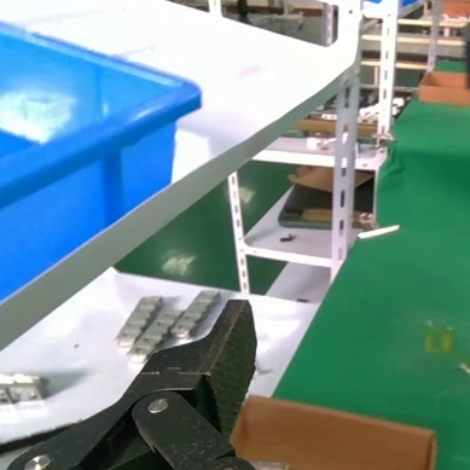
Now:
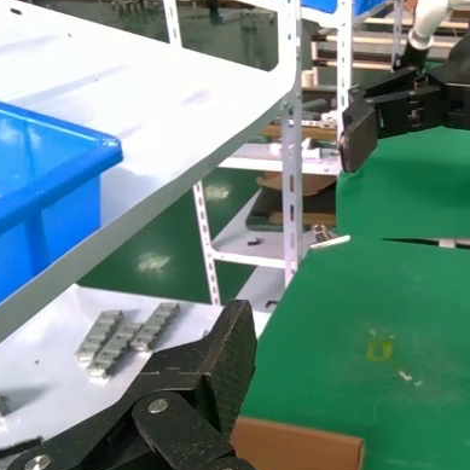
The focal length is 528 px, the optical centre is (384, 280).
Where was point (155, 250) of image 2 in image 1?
[181, 247]
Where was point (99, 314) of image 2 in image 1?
[139, 300]
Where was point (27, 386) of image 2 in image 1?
[67, 369]
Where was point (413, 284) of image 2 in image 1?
[468, 276]
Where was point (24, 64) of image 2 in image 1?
[82, 29]
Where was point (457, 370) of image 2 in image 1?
out of view
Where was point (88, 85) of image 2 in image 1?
[147, 50]
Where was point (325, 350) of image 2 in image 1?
[380, 340]
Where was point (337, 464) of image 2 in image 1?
[403, 459]
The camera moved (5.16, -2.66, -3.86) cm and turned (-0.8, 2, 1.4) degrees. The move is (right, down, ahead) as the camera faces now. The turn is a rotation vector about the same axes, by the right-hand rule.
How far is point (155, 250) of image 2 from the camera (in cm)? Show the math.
In image 1: (181, 247)
Lens distortion: small
Corrected for the turn = (181, 247) rotated by (0.8, -2, -1.4) degrees = (158, 244)
Shift in y = 244 − 250 = -6 px, too small to triangulate
Estimated depth ≈ 231.9 cm
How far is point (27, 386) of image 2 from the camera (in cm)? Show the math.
In image 1: (67, 369)
Lens distortion: too large to triangulate
Estimated depth ≈ 76.0 cm
